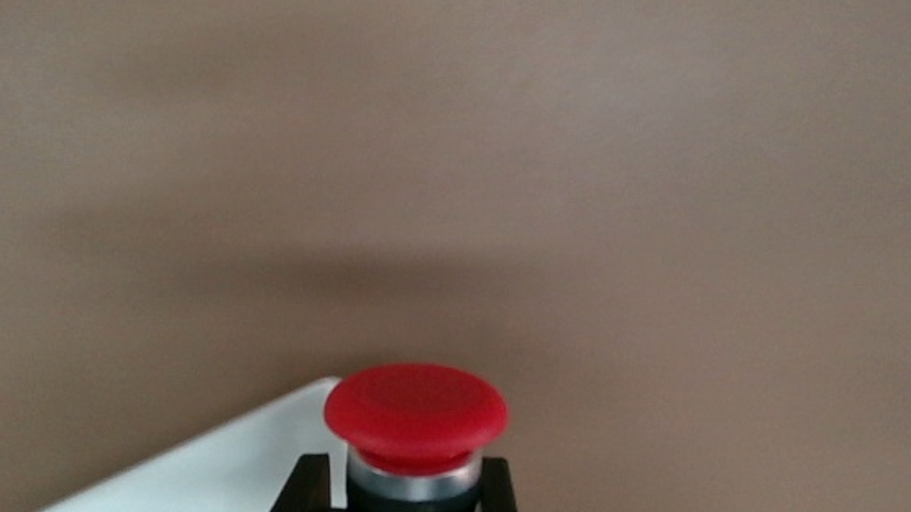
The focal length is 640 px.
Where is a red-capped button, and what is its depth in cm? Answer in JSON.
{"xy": [414, 419], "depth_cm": 15.0}
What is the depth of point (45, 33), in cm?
41.5
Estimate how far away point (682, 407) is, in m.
0.44
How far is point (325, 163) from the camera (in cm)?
42.1
